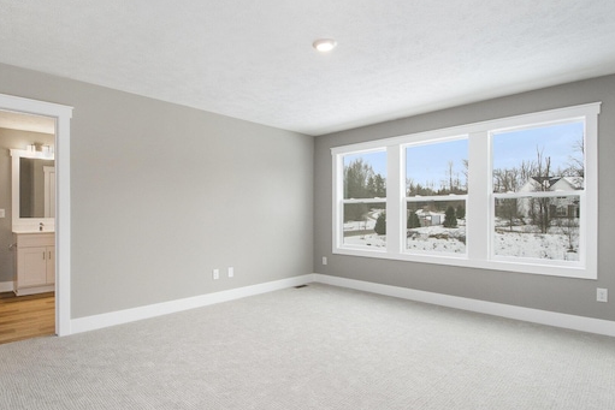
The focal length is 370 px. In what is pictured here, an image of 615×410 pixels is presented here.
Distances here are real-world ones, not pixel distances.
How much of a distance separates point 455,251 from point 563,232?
3.88 ft

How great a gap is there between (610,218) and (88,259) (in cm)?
522

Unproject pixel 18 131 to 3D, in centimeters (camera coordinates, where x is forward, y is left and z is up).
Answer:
(555, 455, 116)

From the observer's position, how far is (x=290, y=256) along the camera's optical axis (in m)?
5.91

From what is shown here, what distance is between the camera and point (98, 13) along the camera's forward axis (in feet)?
7.85

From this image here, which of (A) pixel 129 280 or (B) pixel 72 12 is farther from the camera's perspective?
(A) pixel 129 280

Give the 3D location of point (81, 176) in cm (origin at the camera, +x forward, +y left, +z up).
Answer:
(364, 232, 30)

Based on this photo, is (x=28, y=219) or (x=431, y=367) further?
(x=28, y=219)

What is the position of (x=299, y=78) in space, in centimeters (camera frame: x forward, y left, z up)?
(363, 9, 126)

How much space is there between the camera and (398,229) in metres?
5.26

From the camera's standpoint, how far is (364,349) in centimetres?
326

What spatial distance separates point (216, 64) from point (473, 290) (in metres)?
3.87

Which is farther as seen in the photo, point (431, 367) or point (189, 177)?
point (189, 177)

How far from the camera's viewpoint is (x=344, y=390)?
252 centimetres

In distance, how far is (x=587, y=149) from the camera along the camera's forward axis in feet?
12.5

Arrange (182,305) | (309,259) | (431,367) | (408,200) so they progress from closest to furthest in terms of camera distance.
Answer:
(431,367), (182,305), (408,200), (309,259)

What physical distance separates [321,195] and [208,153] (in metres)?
2.20

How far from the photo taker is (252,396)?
242 cm

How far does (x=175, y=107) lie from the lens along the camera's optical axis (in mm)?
4402

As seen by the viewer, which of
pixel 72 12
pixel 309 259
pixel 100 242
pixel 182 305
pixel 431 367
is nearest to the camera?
pixel 72 12

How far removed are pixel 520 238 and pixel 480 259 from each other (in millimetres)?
483

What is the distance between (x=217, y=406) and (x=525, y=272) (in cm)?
355

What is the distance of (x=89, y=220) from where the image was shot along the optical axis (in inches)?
145
